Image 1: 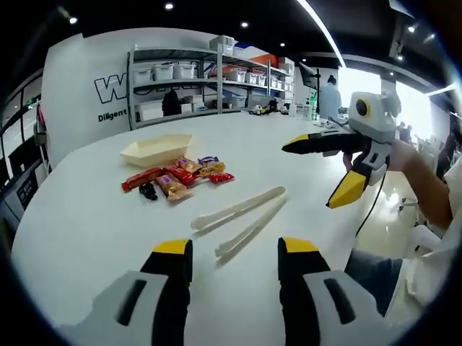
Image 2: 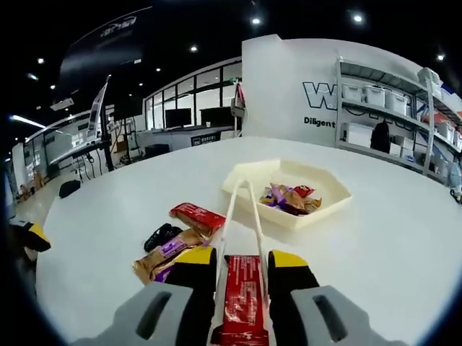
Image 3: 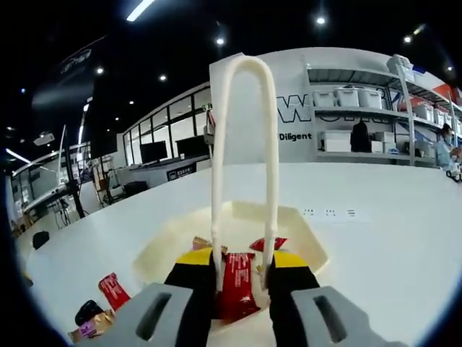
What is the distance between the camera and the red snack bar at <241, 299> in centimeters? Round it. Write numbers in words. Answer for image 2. eight centimetres
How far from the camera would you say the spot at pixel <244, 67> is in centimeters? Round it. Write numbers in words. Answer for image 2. two hundred nineteen centimetres
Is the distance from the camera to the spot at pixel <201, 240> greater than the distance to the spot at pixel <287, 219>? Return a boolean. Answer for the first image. false
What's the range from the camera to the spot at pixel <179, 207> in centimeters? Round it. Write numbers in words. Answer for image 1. nineteen centimetres
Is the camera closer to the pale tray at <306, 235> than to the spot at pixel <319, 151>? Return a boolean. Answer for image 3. true
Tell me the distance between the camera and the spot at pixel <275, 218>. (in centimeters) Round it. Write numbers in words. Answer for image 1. eighteen centimetres
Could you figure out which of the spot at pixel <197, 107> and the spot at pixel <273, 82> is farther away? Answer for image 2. the spot at pixel <197, 107>
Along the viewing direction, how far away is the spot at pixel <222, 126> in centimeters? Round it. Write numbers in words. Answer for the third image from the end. seventy-four centimetres
